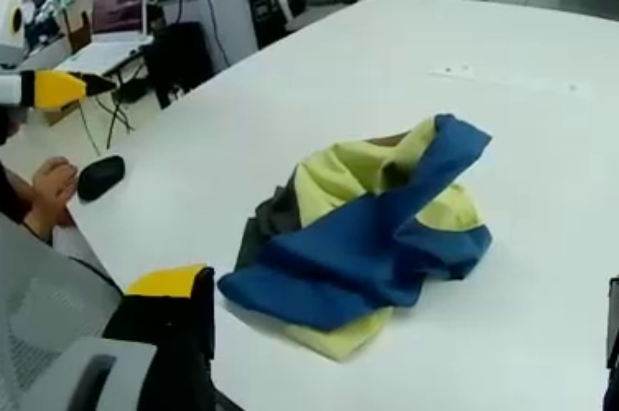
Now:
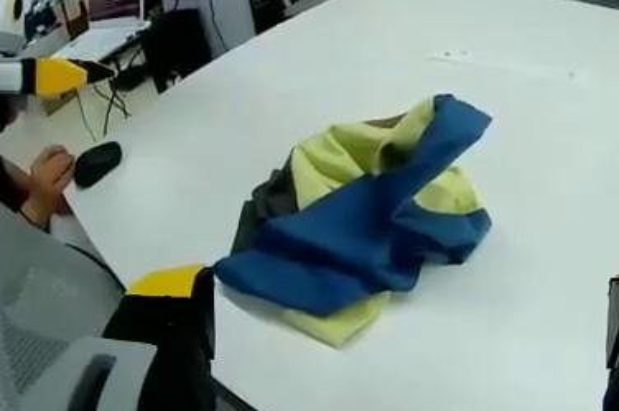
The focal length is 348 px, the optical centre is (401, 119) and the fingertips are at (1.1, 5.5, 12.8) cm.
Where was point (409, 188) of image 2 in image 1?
[411, 206]
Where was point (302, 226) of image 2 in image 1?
[304, 243]
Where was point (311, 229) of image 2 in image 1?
[314, 246]
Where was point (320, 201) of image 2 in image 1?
[322, 219]
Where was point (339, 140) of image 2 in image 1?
[342, 158]
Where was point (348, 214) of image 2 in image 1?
[350, 232]
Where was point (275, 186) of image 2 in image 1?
[279, 204]
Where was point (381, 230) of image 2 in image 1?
[383, 248]
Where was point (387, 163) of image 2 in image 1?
[389, 183]
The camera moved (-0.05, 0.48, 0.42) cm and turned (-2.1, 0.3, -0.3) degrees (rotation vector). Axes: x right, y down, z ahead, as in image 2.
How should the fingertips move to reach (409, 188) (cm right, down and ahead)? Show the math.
In image 1: (411, 206)
Lens distortion: small
Without the rotation = (411, 206) rotated by (2.1, -0.3, 0.3) degrees = (409, 193)
Parallax in y = 193 - 188 = 5 px, too small to triangulate
Estimated depth ≈ 22.8 cm
Right of the camera = (x - centre x) × depth / focal length = (409 - 401) × 22.8 / 348 = 0.5 cm
Down from the camera = (y - centre y) × depth / focal length = (188 - 119) × 22.8 / 348 = 4.5 cm
Offset = (right, down, depth) - fingertips = (0.5, 4.5, 22.8) - (1.1, 5.5, 12.8) = (-0.6, -1.0, 10.0) cm
Between the fingers? no
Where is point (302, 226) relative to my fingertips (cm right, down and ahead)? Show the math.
In image 1: (304, 243)
Lens distortion: small
Without the rotation = (304, 243) rotated by (2.1, -0.3, 0.3) degrees = (303, 228)
Parallax in y = 228 - 226 = 2 px, too small to triangulate
Estimated depth ≈ 25.4 cm
Right of the camera ≈ -7.7 cm
Down from the camera ≈ 8.3 cm
Offset = (right, down, depth) - fingertips = (-7.7, 8.3, 25.4) - (1.1, 5.5, 12.8) = (-8.8, 2.8, 12.6) cm
Between the fingers? no
